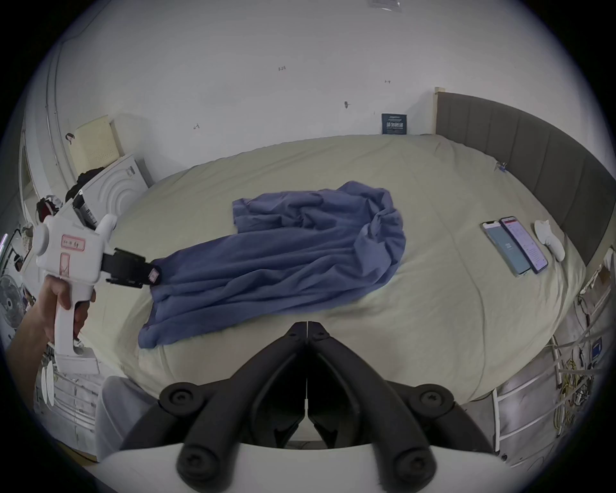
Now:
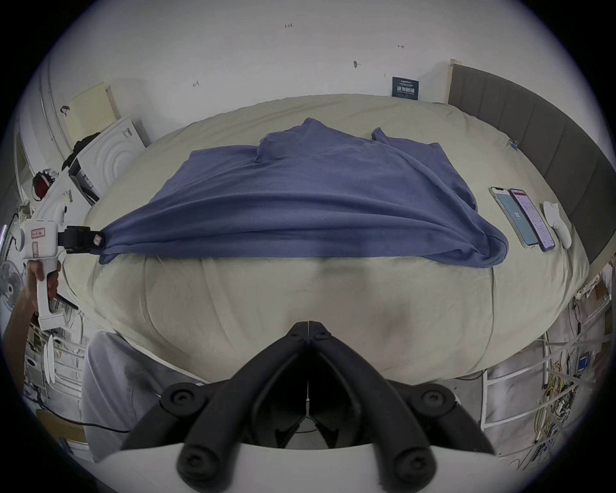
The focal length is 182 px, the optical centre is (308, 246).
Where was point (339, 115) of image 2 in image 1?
[336, 164]
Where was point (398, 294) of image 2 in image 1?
[395, 347]
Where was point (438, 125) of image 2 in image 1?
[429, 163]
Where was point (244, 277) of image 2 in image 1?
[261, 339]
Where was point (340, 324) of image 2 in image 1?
hidden
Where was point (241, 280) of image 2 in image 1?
[258, 342]
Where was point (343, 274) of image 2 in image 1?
[347, 335]
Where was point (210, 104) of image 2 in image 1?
[211, 148]
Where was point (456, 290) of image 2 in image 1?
[447, 337]
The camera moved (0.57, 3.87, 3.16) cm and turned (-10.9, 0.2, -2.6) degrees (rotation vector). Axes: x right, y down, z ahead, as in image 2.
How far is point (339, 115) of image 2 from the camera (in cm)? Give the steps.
In image 1: (336, 164)
Lens distortion: too large to triangulate
Depth by eye ~ 44.0 cm
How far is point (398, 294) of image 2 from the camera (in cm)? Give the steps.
In image 1: (395, 347)
Lens distortion: too large to triangulate
Depth by eye ~ 16.3 cm
